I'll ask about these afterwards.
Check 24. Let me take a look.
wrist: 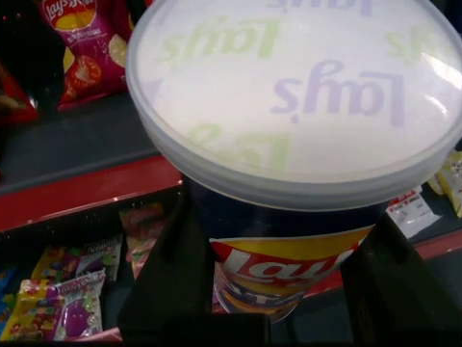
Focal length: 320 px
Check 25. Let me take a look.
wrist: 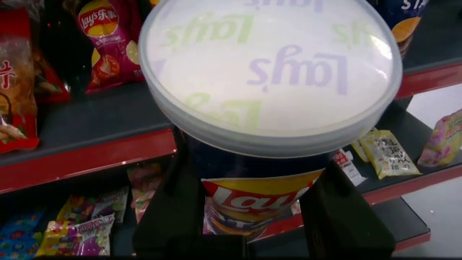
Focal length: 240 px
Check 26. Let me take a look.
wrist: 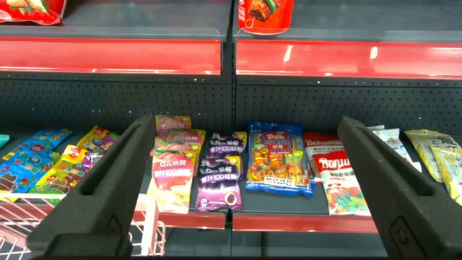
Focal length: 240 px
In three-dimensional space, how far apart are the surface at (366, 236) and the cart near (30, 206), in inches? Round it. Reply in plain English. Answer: The cart near (30, 206) lies at a distance from the surface at (366, 236) of about 42 inches.
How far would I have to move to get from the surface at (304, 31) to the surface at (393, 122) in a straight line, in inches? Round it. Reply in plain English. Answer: The distance separating the surface at (304, 31) and the surface at (393, 122) is roughly 24 inches.
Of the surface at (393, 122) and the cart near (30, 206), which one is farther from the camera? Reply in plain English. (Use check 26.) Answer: Of the cart near (30, 206) and the surface at (393, 122), the one farther from the camera is the surface at (393, 122).
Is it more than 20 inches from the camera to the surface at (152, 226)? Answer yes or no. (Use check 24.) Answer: yes
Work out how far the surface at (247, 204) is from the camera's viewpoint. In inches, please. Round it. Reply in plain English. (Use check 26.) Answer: The z-distance from the camera to the surface at (247, 204) is 22 inches.
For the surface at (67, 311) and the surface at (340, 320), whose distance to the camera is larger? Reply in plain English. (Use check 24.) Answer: Of the surface at (67, 311) and the surface at (340, 320), the one with the larger depth is the surface at (340, 320).
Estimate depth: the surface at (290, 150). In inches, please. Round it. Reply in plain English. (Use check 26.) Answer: From the lens, the surface at (290, 150) is about 25 inches away.
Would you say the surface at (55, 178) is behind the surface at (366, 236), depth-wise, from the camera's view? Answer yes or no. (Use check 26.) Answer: no
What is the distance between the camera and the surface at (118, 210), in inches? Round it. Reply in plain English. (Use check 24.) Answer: Seen from the camera, the surface at (118, 210) lies at a depth of 32 inches.
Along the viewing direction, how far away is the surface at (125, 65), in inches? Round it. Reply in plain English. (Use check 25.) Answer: The surface at (125, 65) is at a depth of 18 inches.
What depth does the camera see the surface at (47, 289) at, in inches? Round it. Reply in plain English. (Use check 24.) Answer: Measured from the camera, the surface at (47, 289) is 28 inches away.
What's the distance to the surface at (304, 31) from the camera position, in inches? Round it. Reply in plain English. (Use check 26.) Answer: The image puts the surface at (304, 31) at a depth of 10 inches.
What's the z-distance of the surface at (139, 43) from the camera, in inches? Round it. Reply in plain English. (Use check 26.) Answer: The camera is separated from the surface at (139, 43) by 10 inches.
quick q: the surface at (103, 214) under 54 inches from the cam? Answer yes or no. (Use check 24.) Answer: yes
